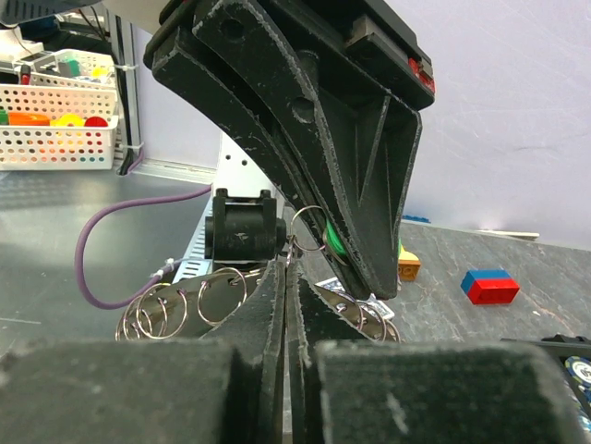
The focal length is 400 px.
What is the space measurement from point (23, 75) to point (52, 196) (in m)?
0.336

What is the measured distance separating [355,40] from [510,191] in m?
0.734

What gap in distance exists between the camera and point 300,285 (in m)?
0.115

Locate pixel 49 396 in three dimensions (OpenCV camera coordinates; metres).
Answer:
(-0.019, 0.014, 0.031)

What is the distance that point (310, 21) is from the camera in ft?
0.434

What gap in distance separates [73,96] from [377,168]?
0.809 metres

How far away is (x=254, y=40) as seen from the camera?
0.394ft

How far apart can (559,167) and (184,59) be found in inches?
31.25

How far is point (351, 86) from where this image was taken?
0.505ft

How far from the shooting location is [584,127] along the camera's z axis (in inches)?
26.95

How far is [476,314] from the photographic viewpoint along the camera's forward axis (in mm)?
553

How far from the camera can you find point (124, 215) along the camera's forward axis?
0.617 m

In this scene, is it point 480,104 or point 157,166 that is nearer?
point 480,104

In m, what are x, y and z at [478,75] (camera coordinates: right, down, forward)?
(0.298, -0.238, 0.648)

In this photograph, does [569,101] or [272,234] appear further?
[569,101]

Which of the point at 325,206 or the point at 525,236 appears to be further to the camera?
the point at 525,236

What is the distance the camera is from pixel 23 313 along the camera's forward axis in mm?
443
